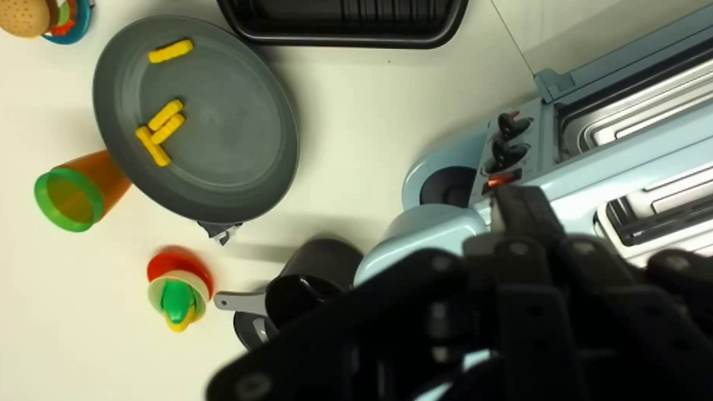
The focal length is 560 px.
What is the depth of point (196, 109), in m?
0.651
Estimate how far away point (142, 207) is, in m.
0.741
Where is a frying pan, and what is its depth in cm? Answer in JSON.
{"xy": [232, 148], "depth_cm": 66.2}
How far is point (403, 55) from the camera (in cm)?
57.1
